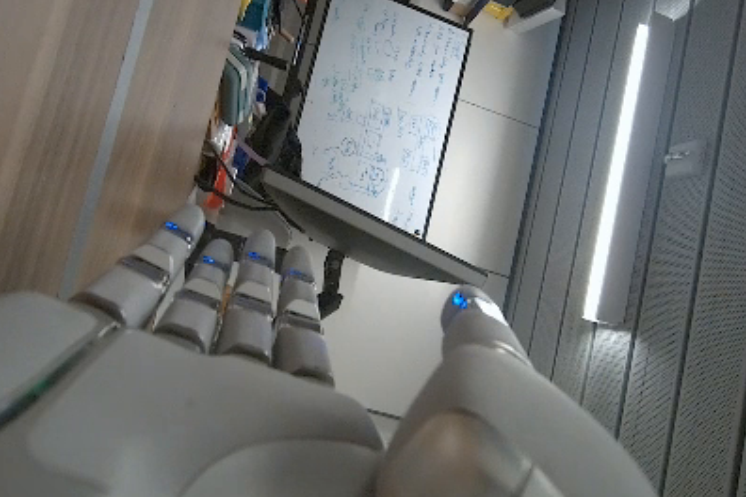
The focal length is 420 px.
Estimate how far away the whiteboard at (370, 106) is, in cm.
218.7
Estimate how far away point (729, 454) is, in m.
1.224
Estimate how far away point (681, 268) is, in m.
1.509
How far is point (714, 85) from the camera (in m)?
1.559
